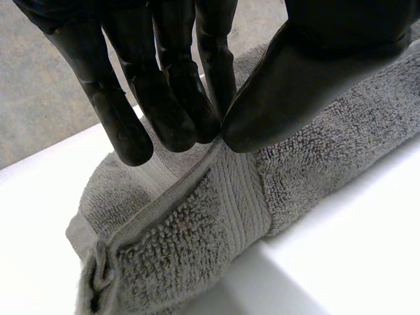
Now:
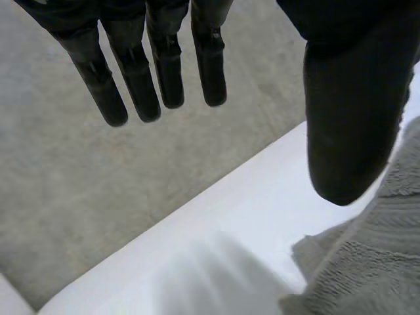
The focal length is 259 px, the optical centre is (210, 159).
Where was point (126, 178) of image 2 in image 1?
[54, 95]
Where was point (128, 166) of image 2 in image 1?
[56, 86]
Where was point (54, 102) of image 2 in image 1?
out of view
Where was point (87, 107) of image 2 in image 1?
[18, 30]
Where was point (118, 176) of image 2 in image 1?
[46, 93]
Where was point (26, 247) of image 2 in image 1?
out of view
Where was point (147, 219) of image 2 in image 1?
[70, 129]
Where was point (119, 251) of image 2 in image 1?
[46, 149]
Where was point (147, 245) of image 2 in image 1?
[67, 146]
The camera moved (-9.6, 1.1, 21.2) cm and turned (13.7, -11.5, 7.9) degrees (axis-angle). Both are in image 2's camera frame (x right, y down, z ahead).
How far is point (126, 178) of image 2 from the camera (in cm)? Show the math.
Same point in image 1: (54, 95)
Lens distortion: small
With the camera's turn undone = (54, 95) rotated by (-13.7, 11.5, -7.9) degrees = (118, 177)
Disparity in x = 118 - 126 = -8 px, too small to triangulate
Depth ≈ 47.9 cm
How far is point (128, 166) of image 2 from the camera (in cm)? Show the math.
Same point in image 1: (56, 86)
Lens distortion: small
With the camera's turn undone = (56, 86) rotated by (-13.7, 11.5, -7.9) degrees = (119, 169)
Disparity in x = 119 - 128 = -9 px, too small to triangulate
Depth ≈ 48.0 cm
